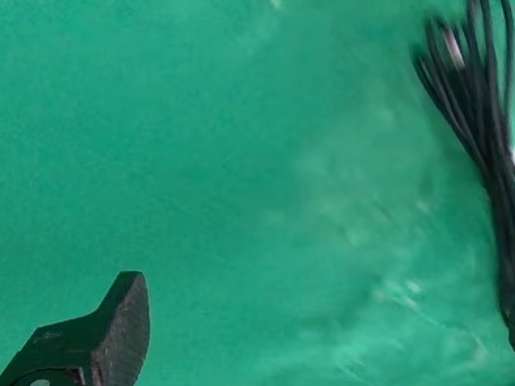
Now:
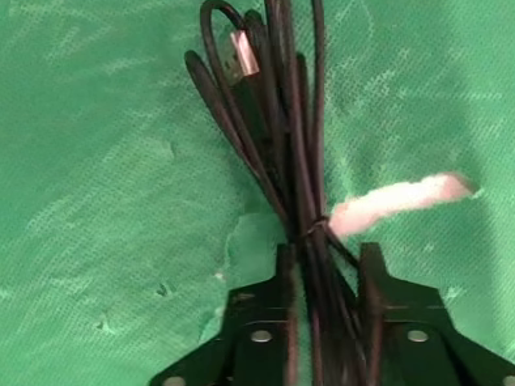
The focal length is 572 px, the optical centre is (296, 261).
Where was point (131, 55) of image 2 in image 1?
[369, 49]
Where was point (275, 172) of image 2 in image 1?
[467, 128]
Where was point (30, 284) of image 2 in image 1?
[293, 211]
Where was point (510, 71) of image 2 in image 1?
out of view
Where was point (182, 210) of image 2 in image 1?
[400, 157]
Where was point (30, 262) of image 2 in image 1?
[294, 195]
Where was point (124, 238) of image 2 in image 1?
[359, 177]
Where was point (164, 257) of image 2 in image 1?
[386, 191]
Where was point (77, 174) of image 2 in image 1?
[329, 132]
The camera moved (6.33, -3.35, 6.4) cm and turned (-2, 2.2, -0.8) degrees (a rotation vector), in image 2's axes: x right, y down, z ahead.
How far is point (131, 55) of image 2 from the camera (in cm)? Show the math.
Same point in image 1: (369, 49)
Lens distortion: small
Without the rotation = (369, 49) rotated by (2, -2.2, 0.8) degrees = (351, 28)
Parallax in x = 351 - 131 = 220 px
Pixels from centre = 351 - 296 = 55 px
Depth = (focal length · move right - pixels from centre · move ahead) / parallax = (572 · 6.33 - 55 · 6.4) / 220 = (3620.76 - 352) / 220 = 3268.76 / 220 = 14.9 cm
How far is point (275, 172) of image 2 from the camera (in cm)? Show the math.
Same point in image 1: (467, 128)
Lens distortion: small
Without the rotation = (467, 128) rotated by (2, -2.2, 0.8) degrees = (447, 111)
Parallax in x = 447 - 275 = 172 px
Pixels from centre = 447 - 296 = 151 px
Depth = (focal length · move right - pixels from centre · move ahead) / parallax = (572 · 6.33 - 151 · 6.4) / 172 = (3620.76 - 966.4) / 172 = 2654.36 / 172 = 15.4 cm
